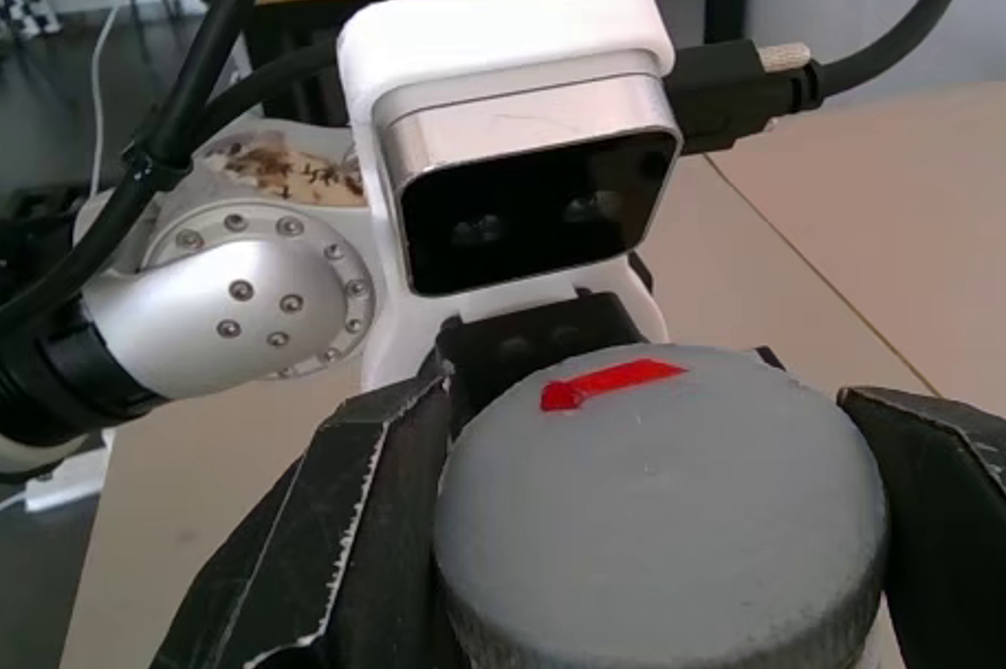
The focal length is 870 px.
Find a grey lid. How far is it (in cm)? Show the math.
Location: (663, 549)
Edges: (436, 541), (883, 541)
Apparent size = 883 - 436 = 447 px
Actual size ≈ 4.3 cm
Distance = focal length · actual size / apparent size = 870 · 4.3 / 447 = 8.4 cm
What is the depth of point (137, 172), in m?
0.16
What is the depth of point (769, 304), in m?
0.50
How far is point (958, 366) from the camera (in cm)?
44.1
